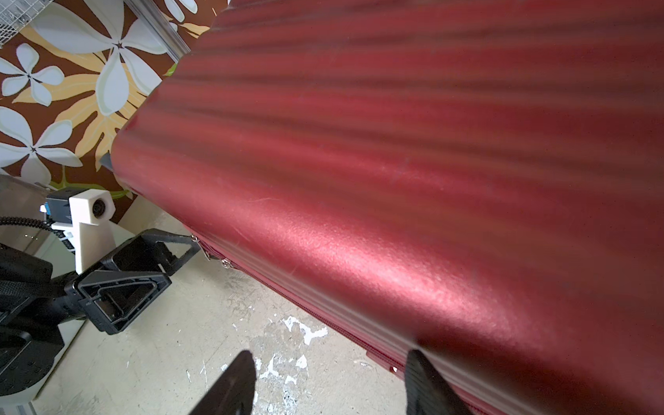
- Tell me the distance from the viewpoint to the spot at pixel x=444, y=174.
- 91 mm.
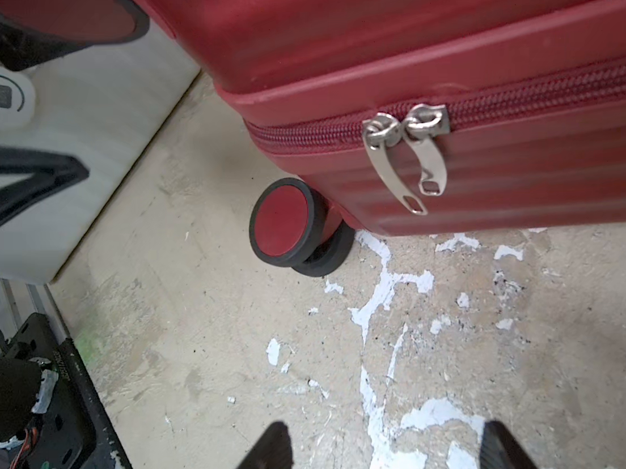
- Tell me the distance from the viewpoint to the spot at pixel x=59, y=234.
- 484 mm.
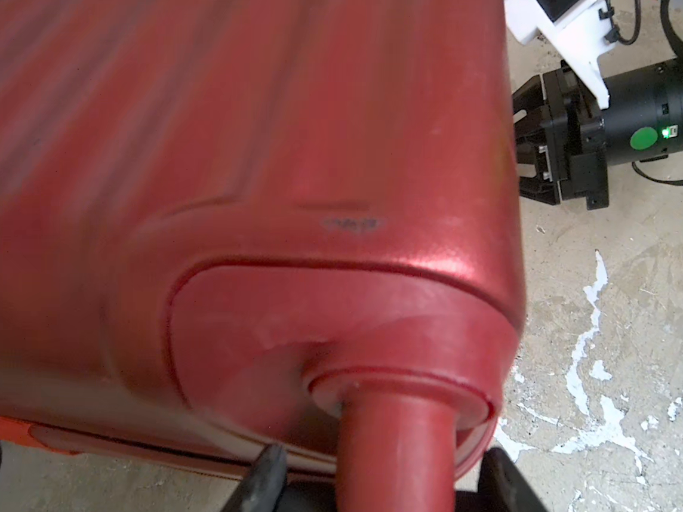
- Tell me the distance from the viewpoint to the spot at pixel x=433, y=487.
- 61 mm.
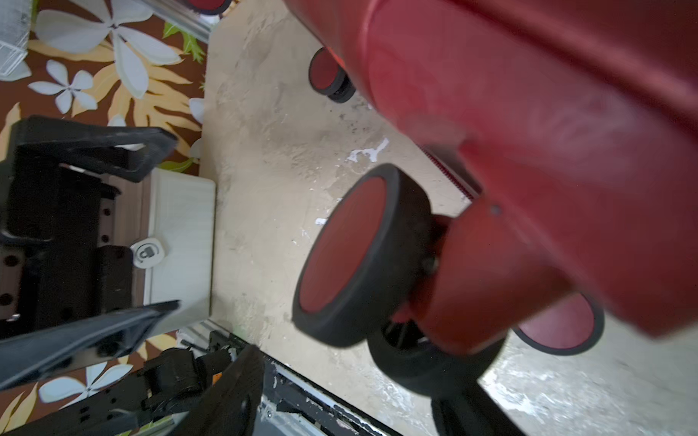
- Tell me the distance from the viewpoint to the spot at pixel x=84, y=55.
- 546 mm.
